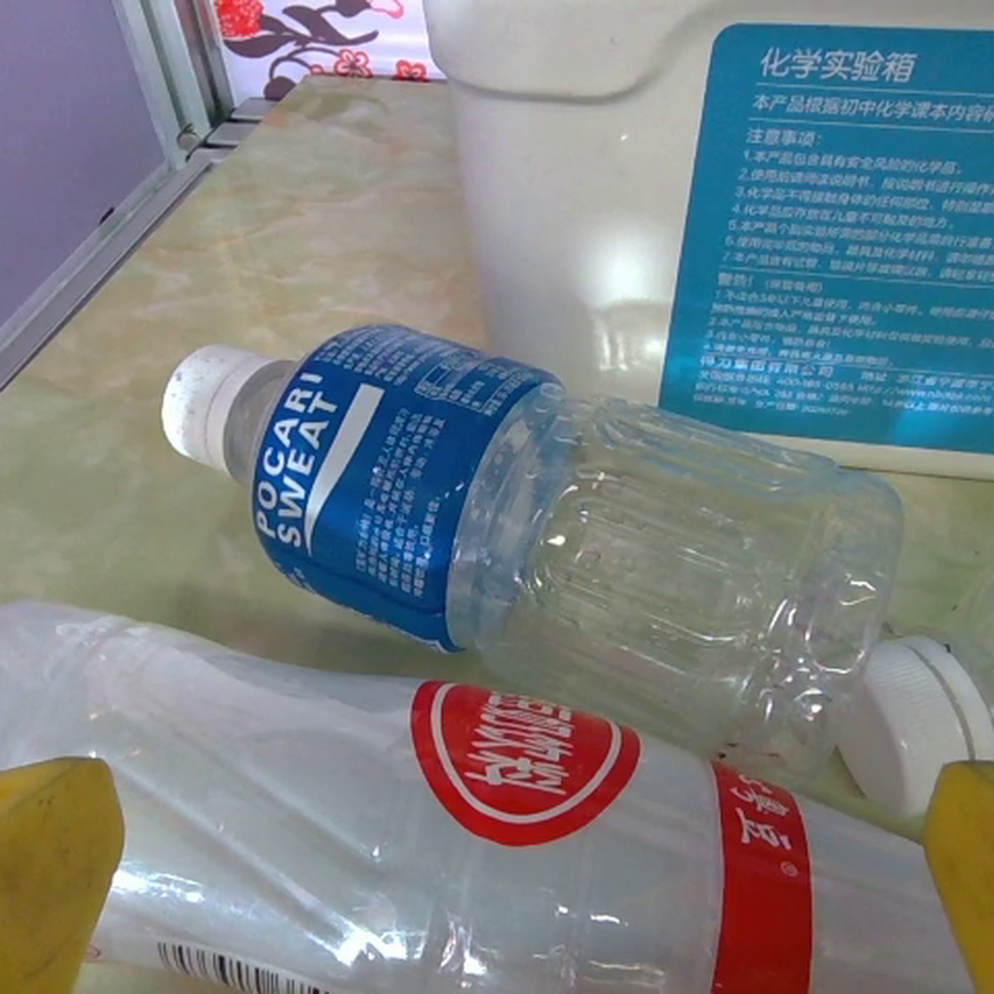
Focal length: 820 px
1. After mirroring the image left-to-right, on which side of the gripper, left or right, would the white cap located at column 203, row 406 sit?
right
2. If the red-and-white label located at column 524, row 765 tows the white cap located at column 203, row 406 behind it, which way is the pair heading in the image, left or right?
right
